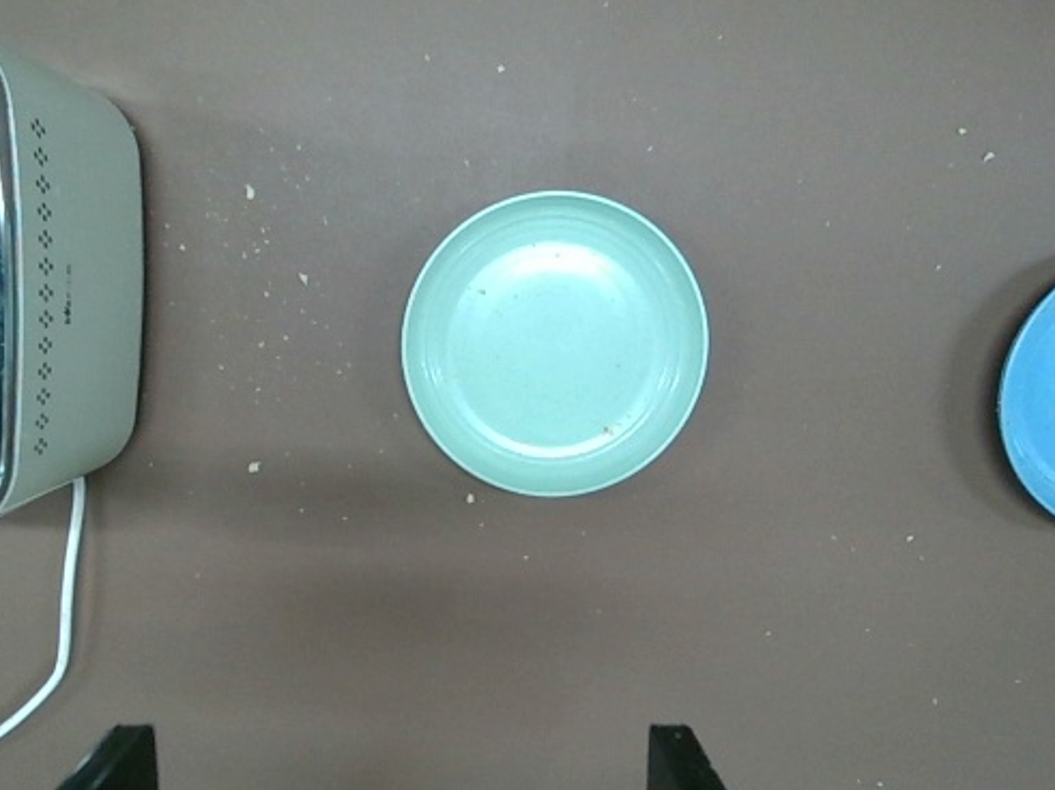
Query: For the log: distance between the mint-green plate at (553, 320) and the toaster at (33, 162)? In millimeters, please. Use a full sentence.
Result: The 3D distance between the mint-green plate at (553, 320) and the toaster at (33, 162) comes to 317 millimeters.
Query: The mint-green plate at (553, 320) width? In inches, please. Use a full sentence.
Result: The mint-green plate at (553, 320) is roughly 7.8 inches across.
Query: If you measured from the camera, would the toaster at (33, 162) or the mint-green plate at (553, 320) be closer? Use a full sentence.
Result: Between the toaster at (33, 162) and the mint-green plate at (553, 320), the lens is nearest to the toaster.
